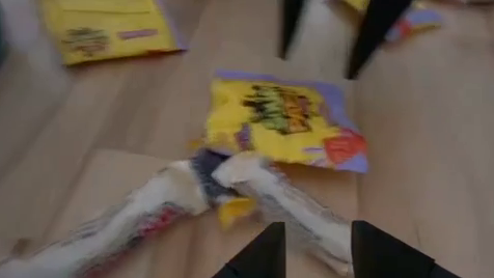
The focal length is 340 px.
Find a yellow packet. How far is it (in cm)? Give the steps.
Location: (107, 24)
Edges: (47, 28), (162, 13)
Size in the image = sqrt((162 - 47)^2 + (28 - 13)^2) = 116 px
Actual size ≈ 6.8 cm
Distance = focal length * actual size / size in the image = 340 * 6.8 / 116 = 19.9 cm
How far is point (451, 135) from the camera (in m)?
0.217
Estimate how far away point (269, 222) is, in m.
0.158
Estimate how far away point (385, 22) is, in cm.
17.7
